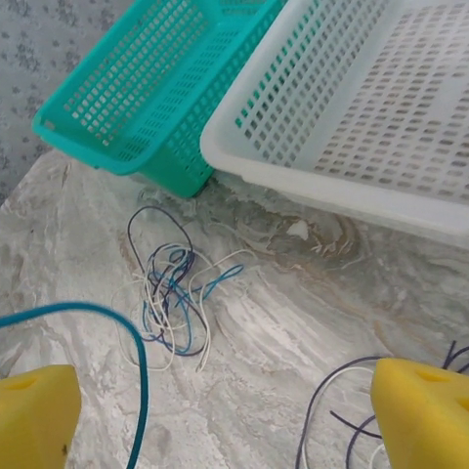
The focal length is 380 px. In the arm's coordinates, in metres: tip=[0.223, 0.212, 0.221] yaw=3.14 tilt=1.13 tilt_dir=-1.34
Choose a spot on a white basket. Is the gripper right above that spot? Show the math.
White basket: pixel (381, 111)
Where the gripper would land: (370, 458)
Offset right in the image ≈ 0.081 m
Offset up in the image ≈ 0.281 m
Image right, in the arm's axes = (cos(yaw), sin(yaw)) = (cos(3.14), sin(3.14)) = (-1.000, 0.002)
Image up, in the arm's axes = (-sin(yaw), cos(yaw)) = (-0.002, -1.000)
Move = offset right · image right + offset up · image up = 0.081 · (-1.000, 0.002) + 0.281 · (-0.002, -1.000) = (-0.082, -0.281) m
Goal = tip + move = (0.223, 0.212) + (-0.082, -0.281) = (0.141, -0.069) m
Length of the move = √((-0.082)² + (-0.281)²) = 0.293 m
Lined up (within 0.02 m)? 0.293 ≥ 0.02, so no
